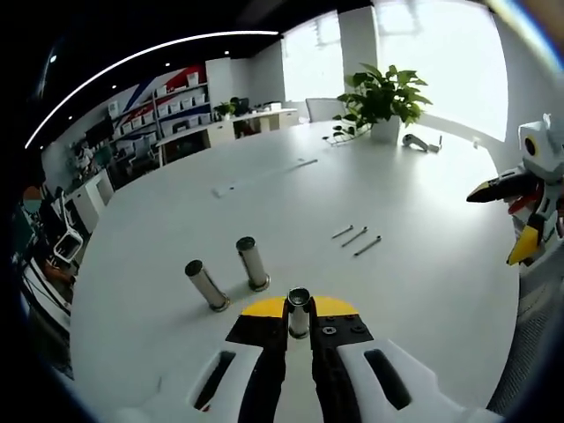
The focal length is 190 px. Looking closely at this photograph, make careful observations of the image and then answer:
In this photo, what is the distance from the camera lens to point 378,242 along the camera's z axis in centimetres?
24.3

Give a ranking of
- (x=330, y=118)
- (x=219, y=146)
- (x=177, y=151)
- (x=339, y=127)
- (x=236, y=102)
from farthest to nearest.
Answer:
(x=177, y=151)
(x=236, y=102)
(x=330, y=118)
(x=219, y=146)
(x=339, y=127)

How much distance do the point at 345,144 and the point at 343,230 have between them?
1.623 ft

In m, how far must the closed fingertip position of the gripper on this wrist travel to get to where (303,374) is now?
0.080

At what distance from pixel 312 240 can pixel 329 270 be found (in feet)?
0.189

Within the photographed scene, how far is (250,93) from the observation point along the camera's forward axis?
14.912ft

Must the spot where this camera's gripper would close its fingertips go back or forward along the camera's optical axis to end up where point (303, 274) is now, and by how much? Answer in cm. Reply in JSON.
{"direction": "forward", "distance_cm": 9.8}

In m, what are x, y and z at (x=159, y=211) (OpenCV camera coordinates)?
(-0.331, -0.011, 0.371)

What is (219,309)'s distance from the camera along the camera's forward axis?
17.7 centimetres

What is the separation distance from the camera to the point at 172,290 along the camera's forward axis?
0.195 meters

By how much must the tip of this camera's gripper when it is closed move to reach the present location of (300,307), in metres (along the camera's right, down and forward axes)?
(0.000, -0.003, -0.012)

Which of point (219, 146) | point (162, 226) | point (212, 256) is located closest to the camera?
point (212, 256)

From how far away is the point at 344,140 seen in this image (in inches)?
28.06

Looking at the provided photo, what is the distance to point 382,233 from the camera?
257 mm

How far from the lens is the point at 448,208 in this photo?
0.290 m

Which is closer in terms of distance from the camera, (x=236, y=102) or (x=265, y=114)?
(x=265, y=114)

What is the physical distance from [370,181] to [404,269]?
0.813 feet

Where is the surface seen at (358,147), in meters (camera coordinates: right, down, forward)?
(0.229, -0.248, 0.626)

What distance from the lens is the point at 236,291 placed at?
0.198 m

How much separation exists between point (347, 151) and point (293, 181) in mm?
283

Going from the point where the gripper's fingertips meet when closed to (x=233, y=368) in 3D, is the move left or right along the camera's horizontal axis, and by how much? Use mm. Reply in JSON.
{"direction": "left", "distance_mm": 25}

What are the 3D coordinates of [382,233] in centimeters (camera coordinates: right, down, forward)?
(13.1, 2.6, 25.8)

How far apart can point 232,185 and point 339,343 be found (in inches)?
16.75

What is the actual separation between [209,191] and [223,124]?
2.496 metres

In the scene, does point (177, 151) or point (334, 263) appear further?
point (177, 151)

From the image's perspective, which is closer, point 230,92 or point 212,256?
point 212,256

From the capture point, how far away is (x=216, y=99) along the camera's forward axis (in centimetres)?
399.0
